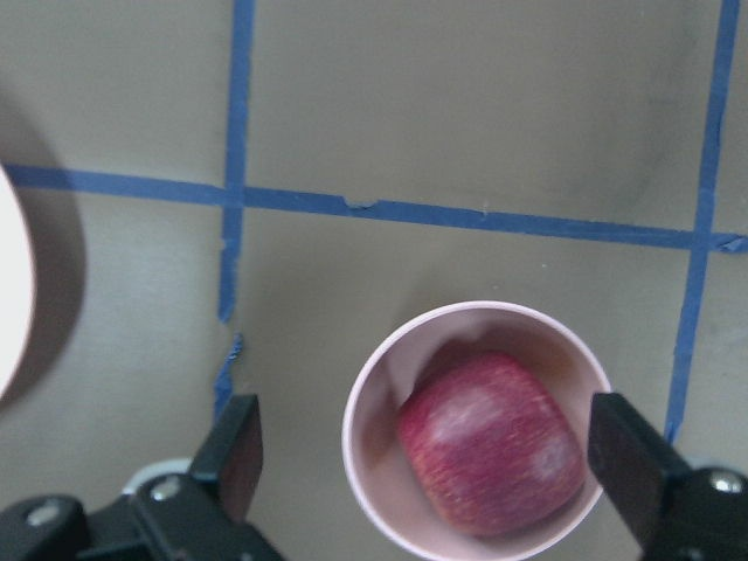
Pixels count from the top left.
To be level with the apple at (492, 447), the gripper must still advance 6 centimeters.
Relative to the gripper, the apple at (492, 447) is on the right.
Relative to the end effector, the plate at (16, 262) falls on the left.
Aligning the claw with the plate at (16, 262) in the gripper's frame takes 17 centimeters to the left and 3 centimeters up.
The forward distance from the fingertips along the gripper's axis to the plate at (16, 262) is 8 centimeters.
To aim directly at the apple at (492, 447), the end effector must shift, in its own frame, down.
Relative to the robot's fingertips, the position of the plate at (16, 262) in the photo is higher.
